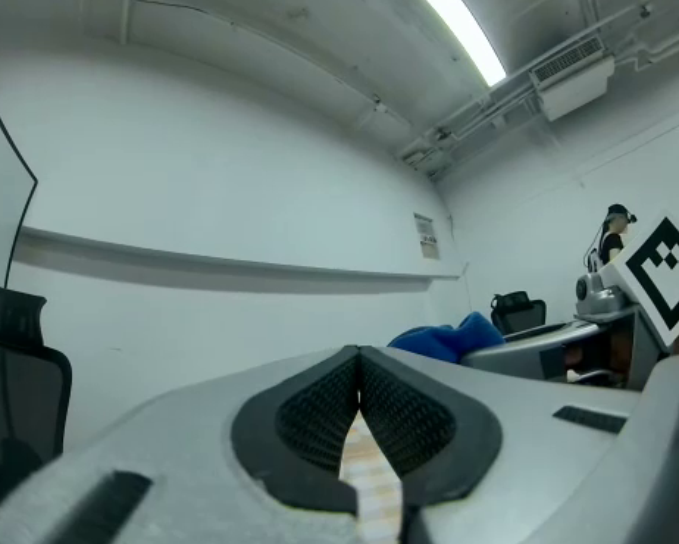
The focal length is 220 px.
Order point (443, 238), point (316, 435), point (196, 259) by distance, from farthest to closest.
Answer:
point (443, 238)
point (196, 259)
point (316, 435)

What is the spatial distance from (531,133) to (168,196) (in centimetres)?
386.6

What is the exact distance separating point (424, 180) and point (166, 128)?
3149 mm

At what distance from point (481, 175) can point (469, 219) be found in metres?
0.680

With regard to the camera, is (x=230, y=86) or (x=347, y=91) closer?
(x=230, y=86)

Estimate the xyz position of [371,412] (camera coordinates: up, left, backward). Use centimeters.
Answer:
(-6.8, -1.4, -9.9)

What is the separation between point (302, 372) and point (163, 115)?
1795 millimetres

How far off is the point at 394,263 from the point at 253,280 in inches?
48.69

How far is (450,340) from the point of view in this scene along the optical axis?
15.4cm

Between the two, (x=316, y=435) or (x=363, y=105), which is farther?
(x=363, y=105)

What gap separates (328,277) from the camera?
5.637ft

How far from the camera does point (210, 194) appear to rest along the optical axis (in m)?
1.167

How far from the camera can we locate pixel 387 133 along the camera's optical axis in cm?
234.6

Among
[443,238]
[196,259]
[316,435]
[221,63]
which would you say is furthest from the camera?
[443,238]

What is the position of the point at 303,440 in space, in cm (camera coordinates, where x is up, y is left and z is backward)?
(-6.3, 1.4, -7.5)

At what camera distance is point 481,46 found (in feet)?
3.342

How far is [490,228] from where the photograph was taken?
2.538m

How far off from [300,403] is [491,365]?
0.424ft

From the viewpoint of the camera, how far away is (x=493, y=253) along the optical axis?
250.9 centimetres

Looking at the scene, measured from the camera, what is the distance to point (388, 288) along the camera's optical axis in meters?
2.087

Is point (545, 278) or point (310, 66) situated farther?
point (545, 278)

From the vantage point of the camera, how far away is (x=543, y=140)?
1847mm

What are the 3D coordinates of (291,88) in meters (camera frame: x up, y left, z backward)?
(1.748, 0.498, -1.693)
